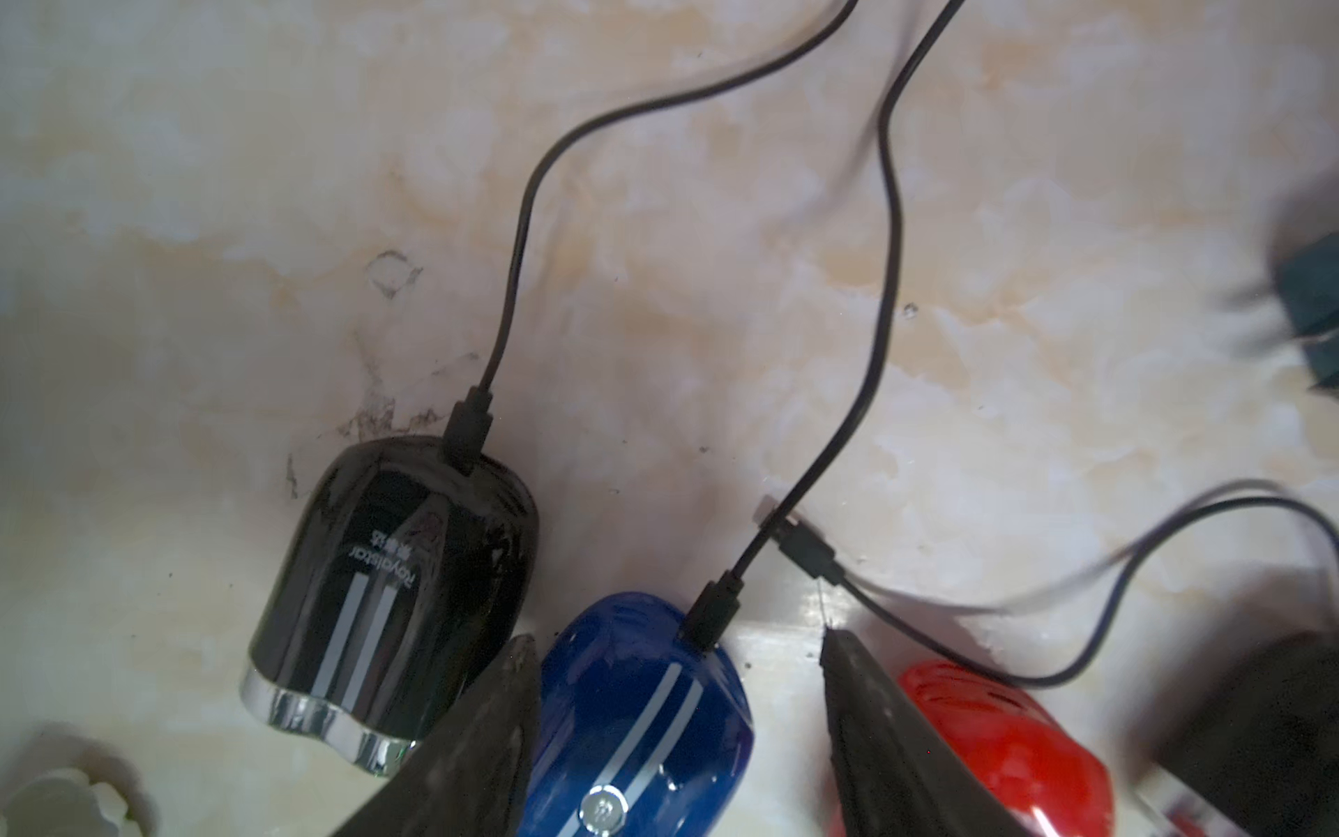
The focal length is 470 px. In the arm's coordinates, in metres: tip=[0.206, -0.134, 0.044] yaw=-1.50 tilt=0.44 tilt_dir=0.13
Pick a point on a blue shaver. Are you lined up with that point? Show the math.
Blue shaver: pixel (637, 725)
Spot straight below the gripper: (676, 626)
Gap right in the image: about -0.008 m
Gap up in the image: about -0.014 m
Image right, in the arm's axes = (cos(yaw), sin(yaw)) = (cos(-1.50), sin(-1.50)) = (0.071, -0.997)
Image up, in the arm's axes = (-sin(yaw), cos(yaw)) = (0.997, 0.071)
Move = gap right * image right + gap up * image up = -0.008 * (0.071, -0.997) + (-0.014) * (0.997, 0.071) = (-0.015, 0.007) m
Goal = tip + move = (0.206, -0.134) + (-0.015, 0.007) = (0.191, -0.127) m
Length of the move = sqrt((-0.015)^2 + 0.007^2) = 0.017 m
Lined up (within 0.02 m)? 0.017 < 0.02, so yes
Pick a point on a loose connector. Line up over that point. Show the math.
Loose connector: pixel (804, 546)
Spot straight below the gripper: (676, 626)
Gap right in the image: about 0.034 m
Gap up in the image: about 0.014 m
Image right, in the arm's axes = (cos(yaw), sin(yaw)) = (cos(-1.50), sin(-1.50)) = (0.071, -0.997)
Image up, in the arm's axes = (-sin(yaw), cos(yaw)) = (0.997, 0.071)
Move = gap right * image right + gap up * image up = 0.034 * (0.071, -0.997) + 0.014 * (0.997, 0.071) = (0.016, -0.033) m
Goal = tip + move = (0.206, -0.134) + (0.016, -0.033) = (0.222, -0.167) m
Length of the move = sqrt(0.016^2 + (-0.033)^2) = 0.037 m
Lined up before the move (within 0.02 m)? 0.037 >= 0.02, so no
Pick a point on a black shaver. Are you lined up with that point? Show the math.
Black shaver: pixel (392, 602)
Spot straight below the gripper: (676, 626)
Gap right in the image: about -0.061 m
Gap up in the image: about 0.010 m
Image right, in the arm's axes = (cos(yaw), sin(yaw)) = (cos(-1.50), sin(-1.50)) = (0.071, -0.997)
Image up, in the arm's axes = (-sin(yaw), cos(yaw)) = (0.997, 0.071)
Move = gap right * image right + gap up * image up = -0.061 * (0.071, -0.997) + 0.010 * (0.997, 0.071) = (0.006, 0.062) m
Goal = tip + move = (0.206, -0.134) + (0.006, 0.062) = (0.212, -0.072) m
Length of the move = sqrt(0.006^2 + 0.062^2) = 0.062 m
Lined up (within 0.02 m)? 0.062 >= 0.02, so no
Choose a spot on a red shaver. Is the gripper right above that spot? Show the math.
Red shaver: pixel (1008, 747)
Spot straight below the gripper: (676, 626)
Gap right in the image: about 0.074 m
Gap up in the image: about -0.021 m
Image right, in the arm's axes = (cos(yaw), sin(yaw)) = (cos(-1.50), sin(-1.50)) = (0.071, -0.997)
Image up, in the arm's axes = (-sin(yaw), cos(yaw)) = (0.997, 0.071)
Move = gap right * image right + gap up * image up = 0.074 * (0.071, -0.997) + (-0.021) * (0.997, 0.071) = (-0.016, -0.075) m
Goal = tip + move = (0.206, -0.134) + (-0.016, -0.075) = (0.190, -0.209) m
Length of the move = sqrt((-0.016)^2 + (-0.075)^2) = 0.077 m
Lined up (within 0.02 m)? 0.077 >= 0.02, so no
